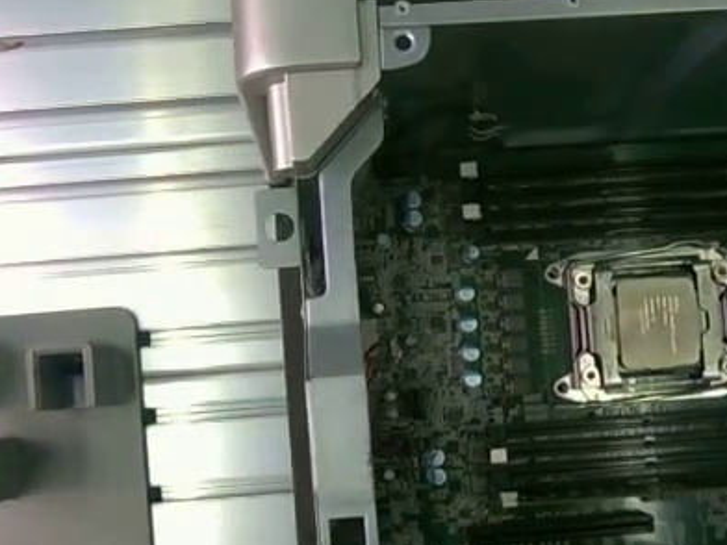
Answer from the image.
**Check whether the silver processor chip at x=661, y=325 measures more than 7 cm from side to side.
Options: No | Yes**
No

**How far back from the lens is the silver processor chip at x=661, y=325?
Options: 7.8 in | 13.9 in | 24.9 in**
13.9 in

